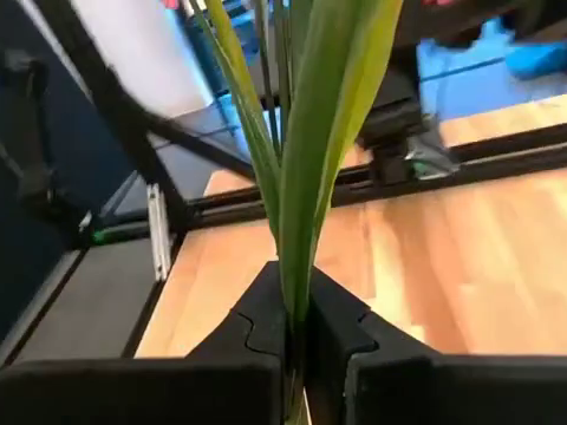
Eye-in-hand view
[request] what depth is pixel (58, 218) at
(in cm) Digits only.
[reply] 69
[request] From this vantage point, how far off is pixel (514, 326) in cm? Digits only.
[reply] 38
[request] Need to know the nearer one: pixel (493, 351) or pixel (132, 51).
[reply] pixel (493, 351)
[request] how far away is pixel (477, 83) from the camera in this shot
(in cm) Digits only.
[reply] 237
